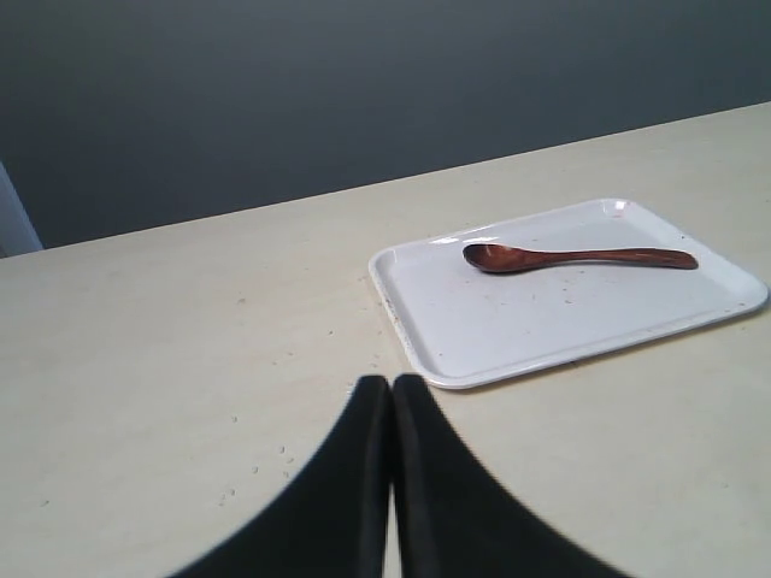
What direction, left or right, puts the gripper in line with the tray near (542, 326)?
Right
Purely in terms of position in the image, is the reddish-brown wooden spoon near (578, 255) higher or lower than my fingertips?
Higher
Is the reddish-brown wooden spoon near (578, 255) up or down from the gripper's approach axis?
Down
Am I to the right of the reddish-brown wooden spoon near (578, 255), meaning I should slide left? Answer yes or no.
No
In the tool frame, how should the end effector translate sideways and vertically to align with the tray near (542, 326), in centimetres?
11.6 cm to the right, 12.7 cm down
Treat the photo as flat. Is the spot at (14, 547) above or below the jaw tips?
Below
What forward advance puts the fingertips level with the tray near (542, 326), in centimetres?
~29.5 cm
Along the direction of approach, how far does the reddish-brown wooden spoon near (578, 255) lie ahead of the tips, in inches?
~15.0 in
